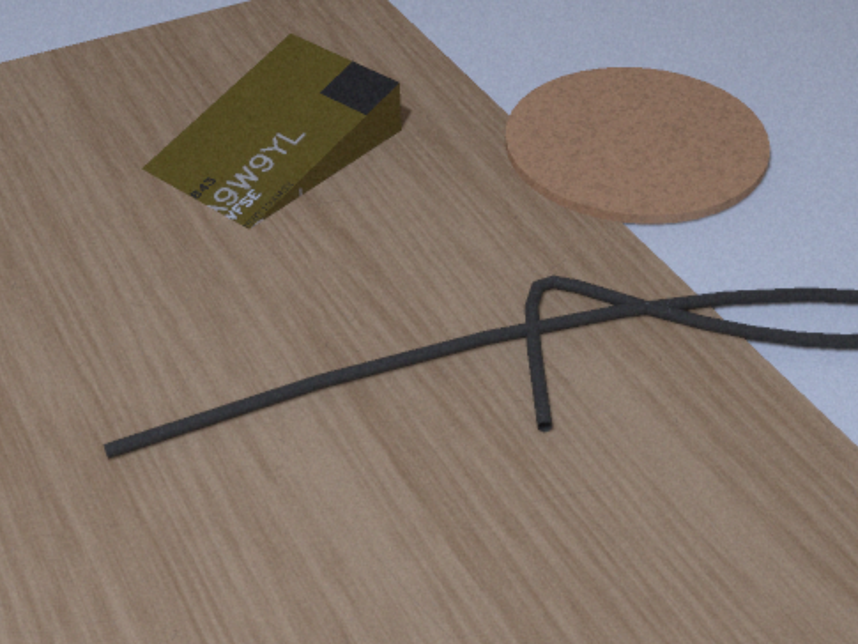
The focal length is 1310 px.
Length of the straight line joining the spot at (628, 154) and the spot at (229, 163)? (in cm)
Approximately 14.9 cm
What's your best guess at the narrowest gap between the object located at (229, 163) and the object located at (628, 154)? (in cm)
Approximately 4.1 cm
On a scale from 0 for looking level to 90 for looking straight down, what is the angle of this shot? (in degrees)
Approximately 42°
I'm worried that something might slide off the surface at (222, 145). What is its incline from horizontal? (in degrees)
Approximately 15°
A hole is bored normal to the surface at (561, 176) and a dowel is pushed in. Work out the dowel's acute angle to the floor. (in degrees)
Approximately 90°
